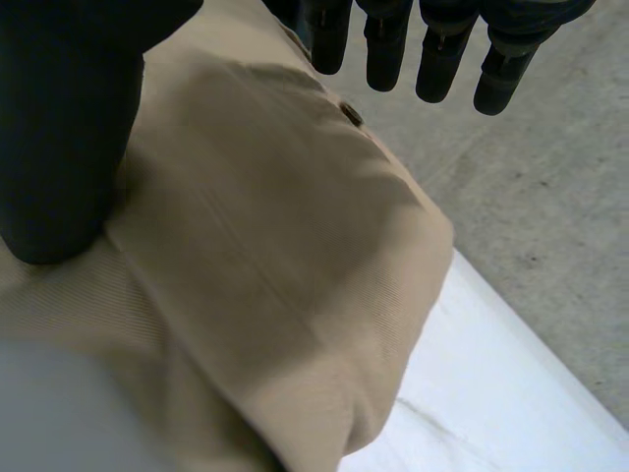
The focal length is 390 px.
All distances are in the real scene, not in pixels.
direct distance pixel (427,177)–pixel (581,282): 11.4 inches.
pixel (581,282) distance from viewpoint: 22.6 inches.
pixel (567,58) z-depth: 23.2 inches.
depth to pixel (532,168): 24.1 inches.
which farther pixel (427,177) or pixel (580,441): Pixel (427,177).
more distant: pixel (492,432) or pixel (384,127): Pixel (384,127).
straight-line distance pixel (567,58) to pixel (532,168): 6.8 inches.
